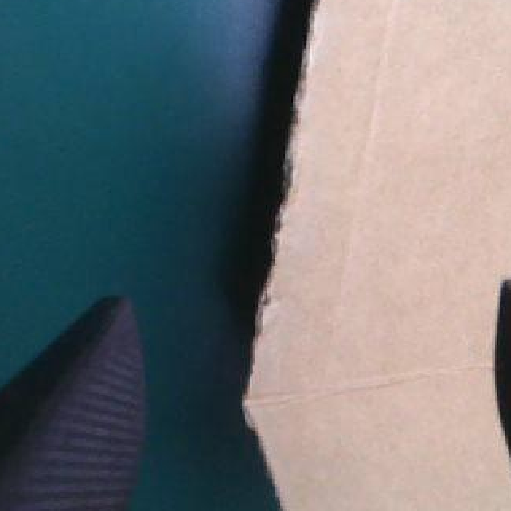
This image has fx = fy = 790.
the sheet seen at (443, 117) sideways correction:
3.7 cm to the right.
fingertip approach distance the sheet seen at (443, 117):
10.9 cm.
